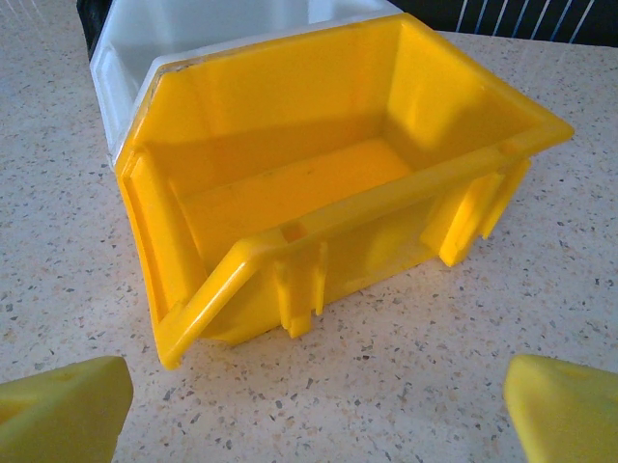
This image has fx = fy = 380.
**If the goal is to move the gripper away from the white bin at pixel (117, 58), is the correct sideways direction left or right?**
right

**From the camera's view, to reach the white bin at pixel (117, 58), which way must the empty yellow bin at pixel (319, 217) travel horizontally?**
left

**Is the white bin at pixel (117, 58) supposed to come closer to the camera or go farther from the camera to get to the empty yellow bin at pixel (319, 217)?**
closer

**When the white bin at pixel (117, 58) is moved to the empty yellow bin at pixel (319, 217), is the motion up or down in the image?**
down

